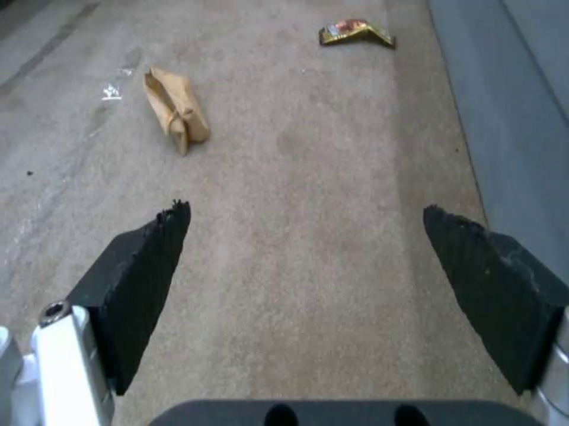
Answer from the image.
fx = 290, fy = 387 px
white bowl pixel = Not in frame
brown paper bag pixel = 176,107
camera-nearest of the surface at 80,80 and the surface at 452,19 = The surface at 452,19
